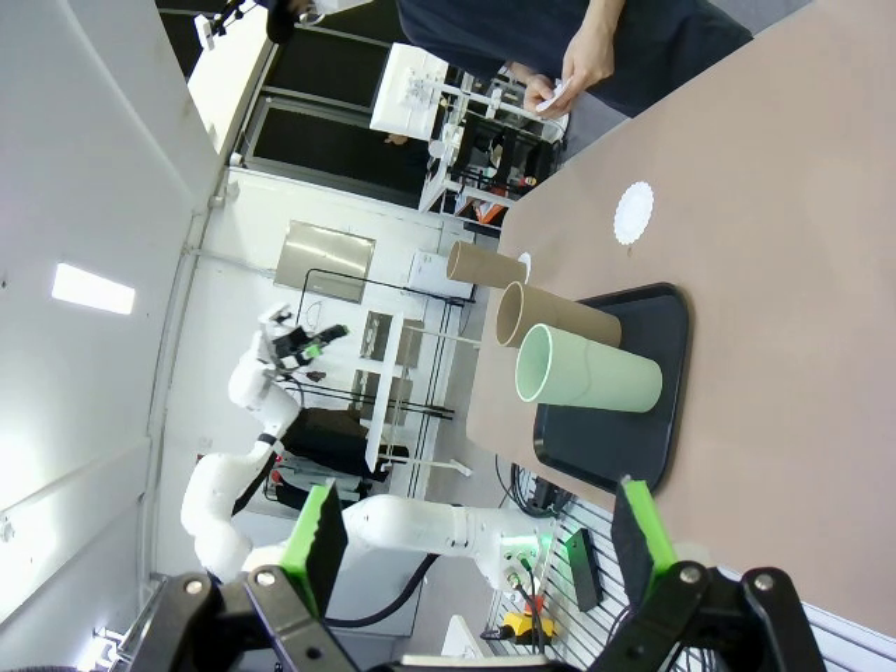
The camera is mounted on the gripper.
To tow the bright strip ceiling light toward the nearer side edge of the picture, do you pull it left? Yes
Starting at the camera, which would the arm touch after the shorter straight move, the bright strip ceiling light or the cup? The cup
From this camera angle, which side of the bright strip ceiling light should you search to find the cup: right or left? Right
A robot must reject the incorrect claim about distance to the camera. Which does it reject: the bright strip ceiling light is nearer or the cup is nearer? The bright strip ceiling light is nearer
